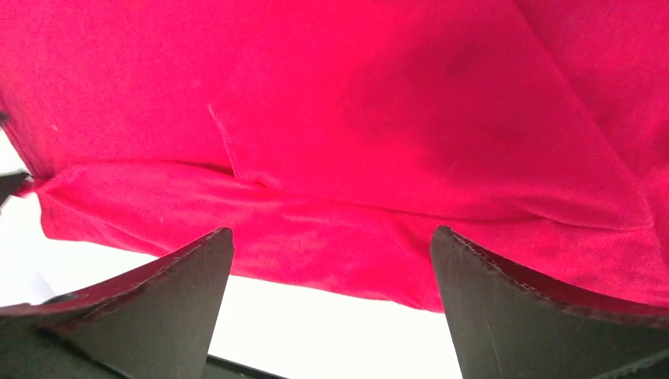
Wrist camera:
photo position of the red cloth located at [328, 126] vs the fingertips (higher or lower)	Higher.
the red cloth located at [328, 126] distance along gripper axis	2.7 inches.
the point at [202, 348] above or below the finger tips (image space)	Below.
